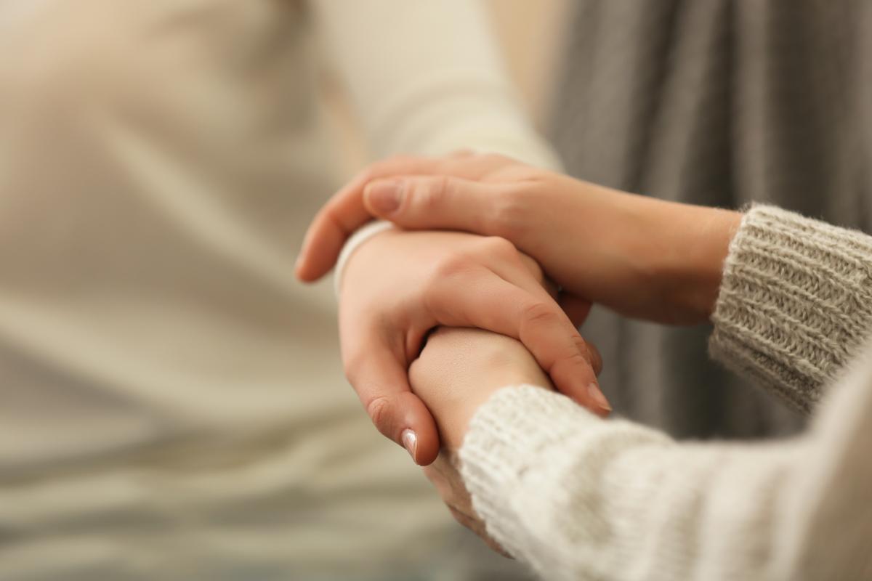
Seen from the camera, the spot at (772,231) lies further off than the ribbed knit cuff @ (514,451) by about 3.7 in.
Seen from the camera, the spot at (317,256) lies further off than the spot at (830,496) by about 11.5 in.
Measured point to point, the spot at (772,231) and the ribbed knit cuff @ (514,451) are 8.1 in apart.
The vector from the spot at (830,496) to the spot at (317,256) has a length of 15.2 in.
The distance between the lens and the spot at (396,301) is 25.2 in.
